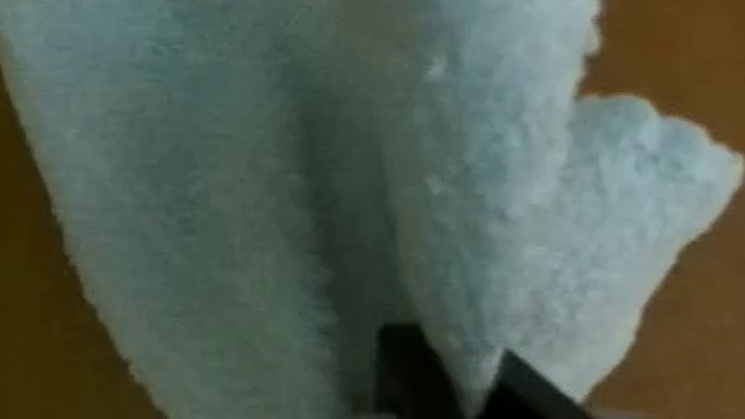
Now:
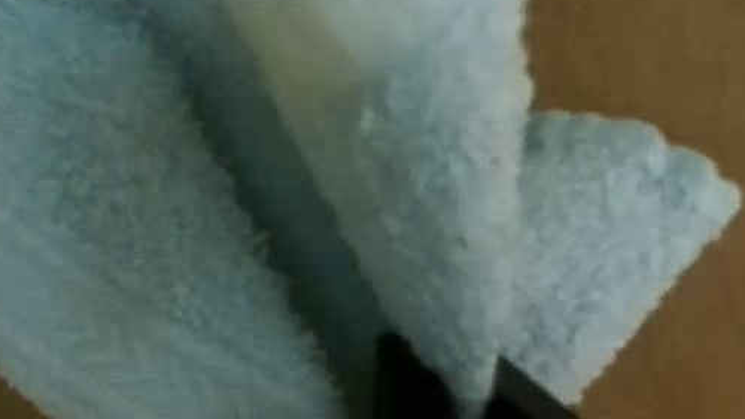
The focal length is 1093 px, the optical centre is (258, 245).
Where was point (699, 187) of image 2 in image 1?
moved
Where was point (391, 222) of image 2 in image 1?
moved
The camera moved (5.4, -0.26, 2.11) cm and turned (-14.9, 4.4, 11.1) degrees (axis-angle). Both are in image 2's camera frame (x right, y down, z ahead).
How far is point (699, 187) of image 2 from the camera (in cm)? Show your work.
Same point in image 1: it moved, so can't triangulate
Estimated depth ≈ 17.7 cm
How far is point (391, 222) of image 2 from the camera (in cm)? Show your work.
Same point in image 1: it moved, so can't triangulate
Estimated depth ≈ 14.7 cm
